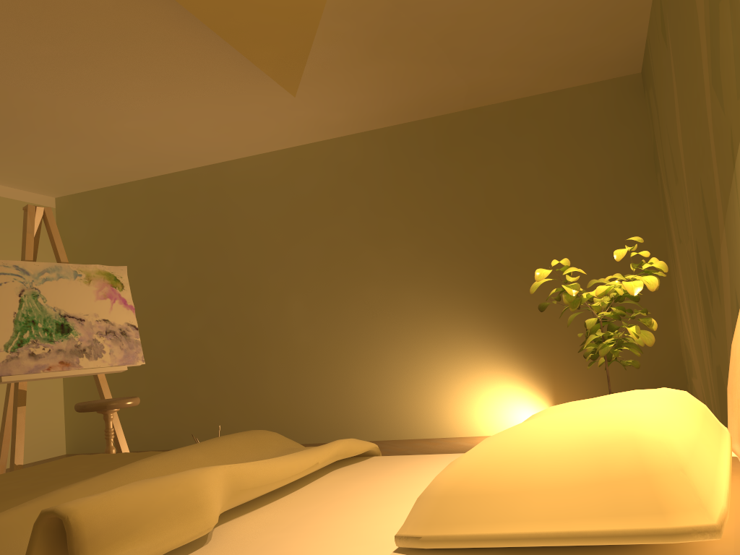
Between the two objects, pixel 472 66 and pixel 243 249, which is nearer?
pixel 472 66

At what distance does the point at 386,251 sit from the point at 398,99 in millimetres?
1142

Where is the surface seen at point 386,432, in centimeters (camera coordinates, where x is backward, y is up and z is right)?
(-484, -117, 13)

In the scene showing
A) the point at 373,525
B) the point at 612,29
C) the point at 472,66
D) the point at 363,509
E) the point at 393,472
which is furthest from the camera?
the point at 472,66

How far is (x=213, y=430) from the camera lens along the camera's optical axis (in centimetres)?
535

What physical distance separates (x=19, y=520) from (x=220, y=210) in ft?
14.7

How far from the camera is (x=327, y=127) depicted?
193 inches

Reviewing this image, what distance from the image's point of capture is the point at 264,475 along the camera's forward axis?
138cm

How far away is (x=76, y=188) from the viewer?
19.2ft

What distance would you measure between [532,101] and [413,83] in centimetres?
98

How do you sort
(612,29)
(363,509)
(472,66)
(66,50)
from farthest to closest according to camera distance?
(472,66)
(612,29)
(66,50)
(363,509)

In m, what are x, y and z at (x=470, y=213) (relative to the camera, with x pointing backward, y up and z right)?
(-4.73, 0.47, 0.74)

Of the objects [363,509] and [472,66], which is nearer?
[363,509]

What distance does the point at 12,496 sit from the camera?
63.2 inches

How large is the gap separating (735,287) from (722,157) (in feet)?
1.55

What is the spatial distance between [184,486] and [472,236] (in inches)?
150

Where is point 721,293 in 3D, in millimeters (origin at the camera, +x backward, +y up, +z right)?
(-2587, -63, 1419)

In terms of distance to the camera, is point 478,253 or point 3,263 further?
point 478,253

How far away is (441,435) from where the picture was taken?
185 inches

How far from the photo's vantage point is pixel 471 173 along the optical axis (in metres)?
4.75

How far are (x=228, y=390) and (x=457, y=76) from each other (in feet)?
10.1

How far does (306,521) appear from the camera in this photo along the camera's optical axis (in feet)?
4.12

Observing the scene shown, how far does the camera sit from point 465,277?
4.71 meters
